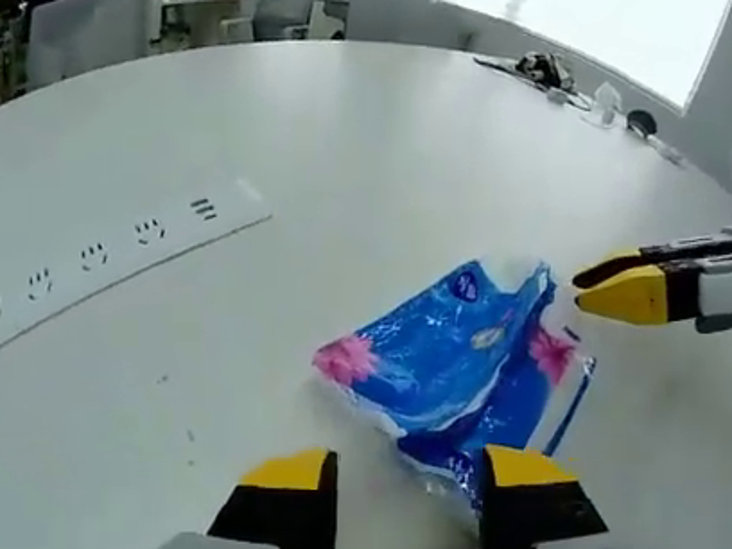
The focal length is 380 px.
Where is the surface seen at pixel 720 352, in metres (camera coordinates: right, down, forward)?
(0.326, 0.071, 0.229)

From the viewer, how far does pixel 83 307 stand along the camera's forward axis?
0.542ft

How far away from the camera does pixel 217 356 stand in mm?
165

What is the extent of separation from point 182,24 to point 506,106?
5.120 m

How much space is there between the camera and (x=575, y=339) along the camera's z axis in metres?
0.199

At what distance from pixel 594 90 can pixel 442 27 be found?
1.082 meters

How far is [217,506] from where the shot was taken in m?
0.116

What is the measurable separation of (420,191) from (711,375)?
11.84 inches

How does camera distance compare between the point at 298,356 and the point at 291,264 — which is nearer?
the point at 298,356

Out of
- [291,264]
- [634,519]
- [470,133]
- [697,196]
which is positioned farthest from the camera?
[697,196]

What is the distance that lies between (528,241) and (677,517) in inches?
9.21

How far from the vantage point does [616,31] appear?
138.8 centimetres

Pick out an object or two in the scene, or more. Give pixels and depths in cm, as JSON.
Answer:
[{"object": "long white socket strip", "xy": [92, 262], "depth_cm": 18.8}, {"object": "round white table", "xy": [361, 162], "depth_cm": 32.8}]

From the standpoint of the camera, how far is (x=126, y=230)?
213 mm

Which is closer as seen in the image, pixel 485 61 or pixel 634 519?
pixel 634 519

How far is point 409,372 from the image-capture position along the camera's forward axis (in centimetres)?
16.8

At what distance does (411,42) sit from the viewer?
2.283 meters

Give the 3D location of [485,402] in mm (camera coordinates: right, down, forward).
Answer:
(48, 53, 144)
